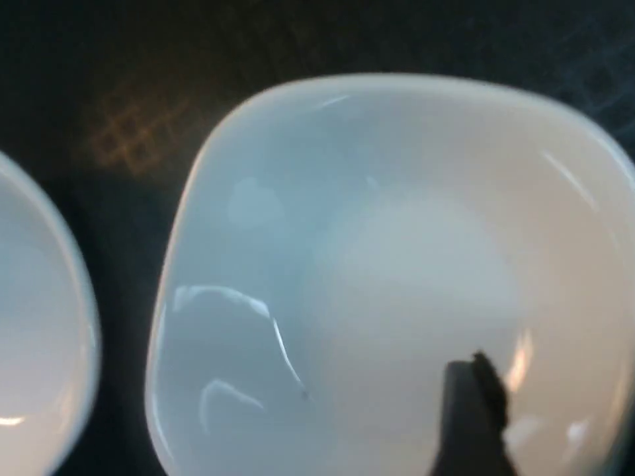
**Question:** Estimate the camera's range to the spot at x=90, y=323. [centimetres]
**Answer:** Approximately 22.5 centimeters.

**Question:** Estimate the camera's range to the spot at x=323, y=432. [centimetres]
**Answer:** Approximately 18.6 centimeters.

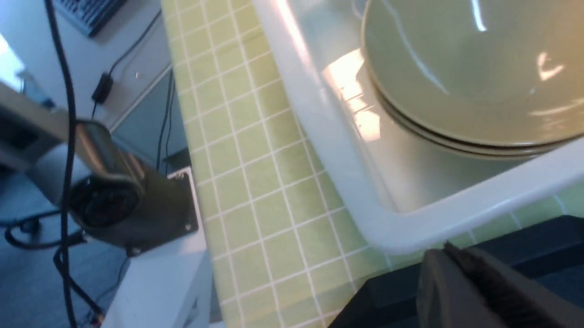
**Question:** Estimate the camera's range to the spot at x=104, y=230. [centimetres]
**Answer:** Approximately 41.5 centimeters.

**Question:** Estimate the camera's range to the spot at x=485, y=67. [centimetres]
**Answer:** Approximately 37.3 centimeters.

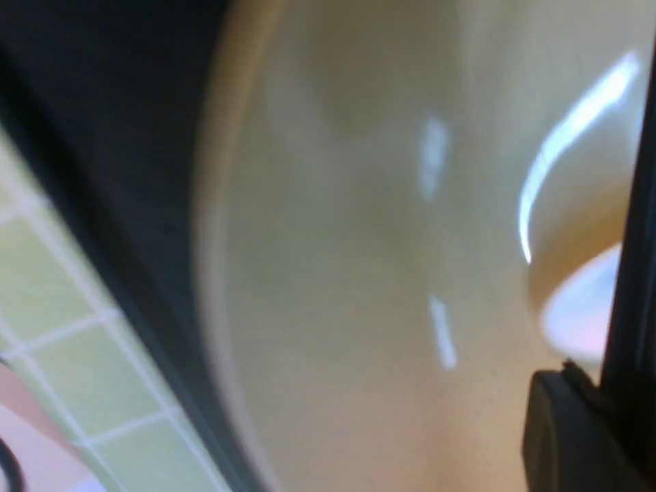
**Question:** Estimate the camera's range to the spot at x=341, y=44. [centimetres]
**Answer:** Approximately 17.4 centimeters.

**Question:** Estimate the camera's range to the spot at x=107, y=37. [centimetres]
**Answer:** Approximately 18.4 centimeters.

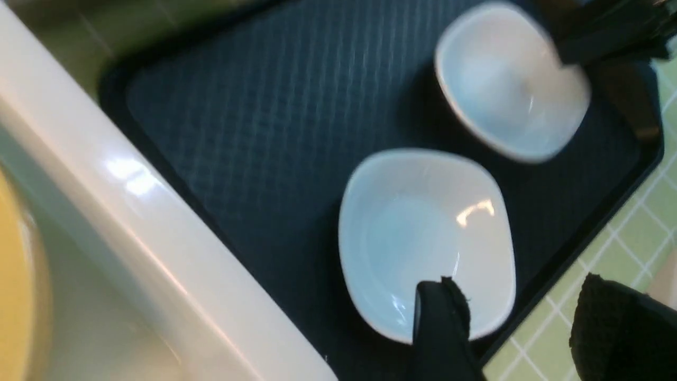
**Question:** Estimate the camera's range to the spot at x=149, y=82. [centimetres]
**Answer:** Approximately 31.1 centimeters.

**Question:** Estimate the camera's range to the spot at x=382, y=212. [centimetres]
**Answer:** Approximately 33.0 centimeters.

